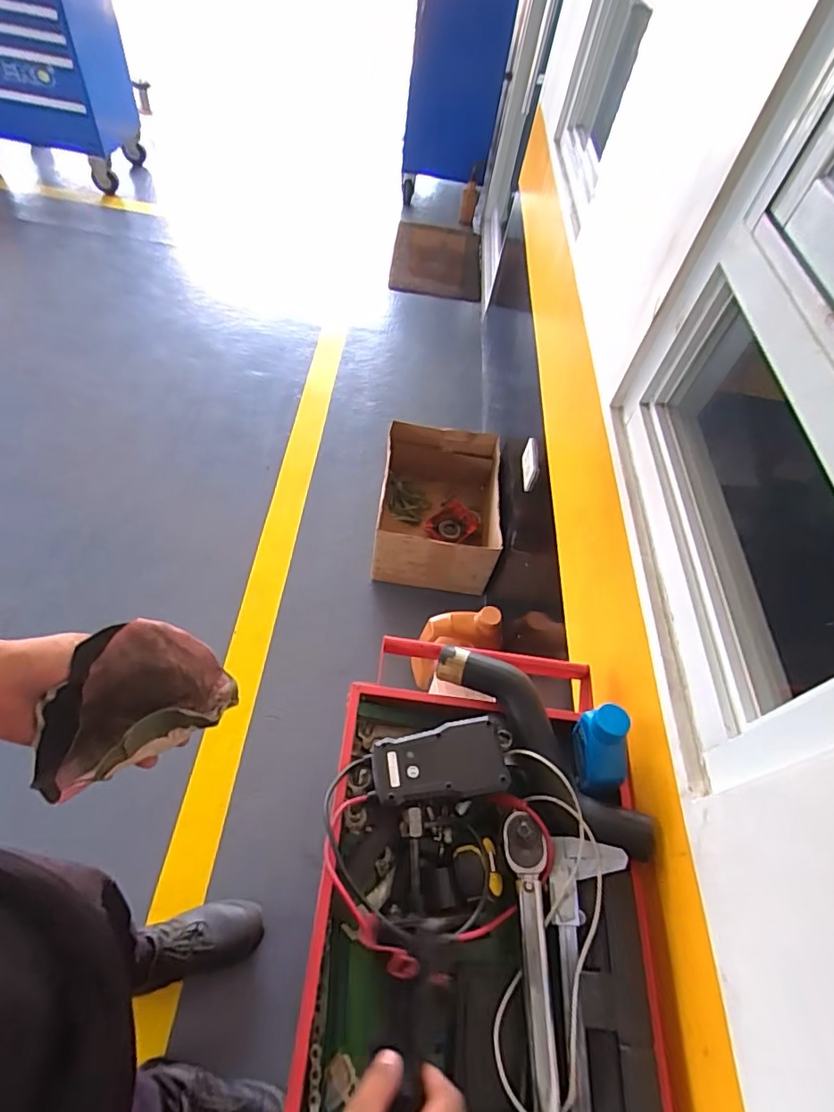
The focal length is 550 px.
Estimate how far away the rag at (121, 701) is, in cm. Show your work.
Edges: (30, 785), (237, 685)
True size ≈ 19.5 cm
Size in pixels = √((237 - 30)² + (785 - 685)²) = 230 px
Depth = focal length × true size / size in pixels = 550 × 19.5 / 230 = 46.6 cm
